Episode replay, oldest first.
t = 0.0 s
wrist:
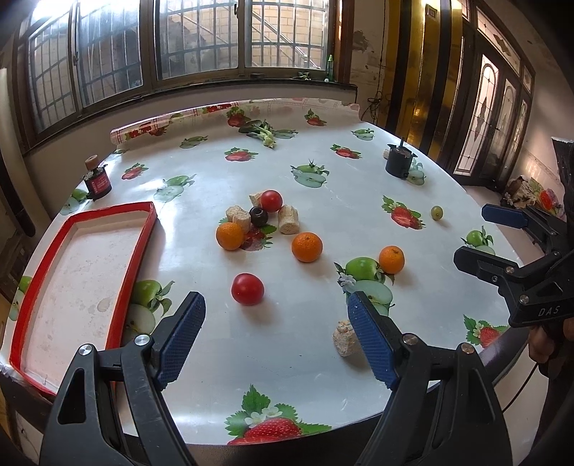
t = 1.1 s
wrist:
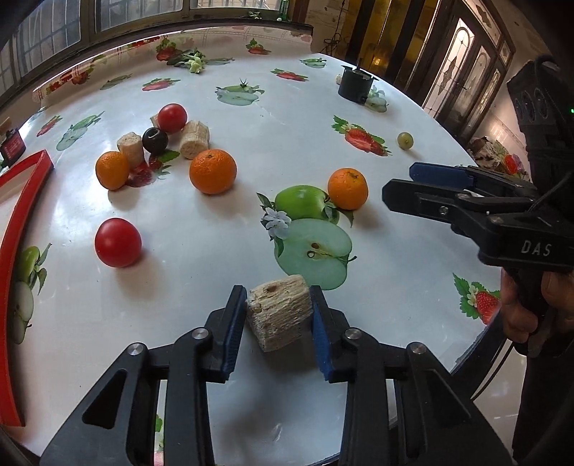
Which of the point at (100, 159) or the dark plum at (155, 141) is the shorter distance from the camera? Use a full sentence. Of the point at (100, 159) and the dark plum at (155, 141), the shallower in depth is the point at (100, 159).
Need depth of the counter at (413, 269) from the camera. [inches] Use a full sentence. The counter at (413, 269) is at a depth of 6.2 inches.
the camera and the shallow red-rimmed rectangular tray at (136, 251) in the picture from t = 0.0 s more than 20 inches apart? No.
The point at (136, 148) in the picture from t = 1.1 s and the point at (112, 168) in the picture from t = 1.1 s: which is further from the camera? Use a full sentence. Between the point at (136, 148) in the picture from t = 1.1 s and the point at (112, 168) in the picture from t = 1.1 s, the more distant from the lens is the point at (136, 148) in the picture from t = 1.1 s.
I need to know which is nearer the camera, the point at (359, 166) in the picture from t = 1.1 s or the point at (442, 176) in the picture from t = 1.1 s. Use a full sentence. Comparing how far the point at (359, 166) in the picture from t = 1.1 s and the point at (442, 176) in the picture from t = 1.1 s are from the camera, the nearer is the point at (442, 176) in the picture from t = 1.1 s.
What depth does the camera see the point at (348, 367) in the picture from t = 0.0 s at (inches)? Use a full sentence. The depth of the point at (348, 367) in the picture from t = 0.0 s is 6.7 inches.
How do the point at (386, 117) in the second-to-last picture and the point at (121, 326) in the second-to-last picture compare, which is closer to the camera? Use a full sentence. Comparing the point at (386, 117) in the second-to-last picture with the point at (121, 326) in the second-to-last picture, the nearer to the camera is the point at (121, 326) in the second-to-last picture.
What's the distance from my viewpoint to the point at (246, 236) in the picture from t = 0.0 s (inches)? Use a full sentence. The point at (246, 236) in the picture from t = 0.0 s sits 11.6 inches from the camera.
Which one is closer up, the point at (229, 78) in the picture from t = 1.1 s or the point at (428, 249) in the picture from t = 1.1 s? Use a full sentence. Comparing how far the point at (229, 78) in the picture from t = 1.1 s and the point at (428, 249) in the picture from t = 1.1 s are from the camera, the nearer is the point at (428, 249) in the picture from t = 1.1 s.
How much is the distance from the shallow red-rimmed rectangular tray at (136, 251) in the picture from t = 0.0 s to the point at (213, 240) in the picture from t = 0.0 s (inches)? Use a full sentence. The point at (213, 240) in the picture from t = 0.0 s lies at a distance from the shallow red-rimmed rectangular tray at (136, 251) in the picture from t = 0.0 s of about 4.1 inches.
